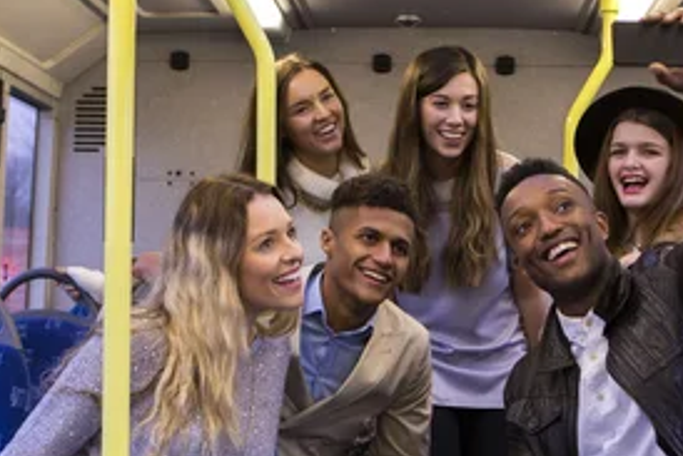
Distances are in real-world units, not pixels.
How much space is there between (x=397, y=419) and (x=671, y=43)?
1.38 meters

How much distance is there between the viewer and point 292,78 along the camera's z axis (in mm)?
3234

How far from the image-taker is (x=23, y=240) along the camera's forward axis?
20.2 feet

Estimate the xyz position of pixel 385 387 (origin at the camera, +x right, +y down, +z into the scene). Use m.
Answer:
(0.10, 0.37, 2.79)

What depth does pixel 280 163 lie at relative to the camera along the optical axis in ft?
10.8

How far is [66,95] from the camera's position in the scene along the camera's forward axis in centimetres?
637

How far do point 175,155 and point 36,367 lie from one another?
94.9 inches

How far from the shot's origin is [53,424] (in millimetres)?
2196

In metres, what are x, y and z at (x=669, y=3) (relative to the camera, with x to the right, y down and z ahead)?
(1.50, -1.02, 5.57)

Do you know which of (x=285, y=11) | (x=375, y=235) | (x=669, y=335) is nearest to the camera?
(x=669, y=335)

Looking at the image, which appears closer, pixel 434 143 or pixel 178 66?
pixel 434 143

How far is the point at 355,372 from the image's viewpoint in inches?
109

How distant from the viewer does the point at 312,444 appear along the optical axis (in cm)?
286

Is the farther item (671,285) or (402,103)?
(402,103)

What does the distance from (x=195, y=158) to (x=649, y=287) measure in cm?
417

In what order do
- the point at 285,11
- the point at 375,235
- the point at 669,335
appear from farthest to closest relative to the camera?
the point at 285,11 → the point at 375,235 → the point at 669,335

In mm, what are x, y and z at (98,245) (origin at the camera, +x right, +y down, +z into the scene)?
(-1282, 97, 6517)

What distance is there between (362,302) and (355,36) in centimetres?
331

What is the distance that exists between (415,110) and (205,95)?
327cm

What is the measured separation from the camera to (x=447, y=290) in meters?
3.21

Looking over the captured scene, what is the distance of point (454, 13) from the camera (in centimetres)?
558

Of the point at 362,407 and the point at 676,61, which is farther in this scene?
the point at 362,407

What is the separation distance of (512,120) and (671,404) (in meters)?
4.01
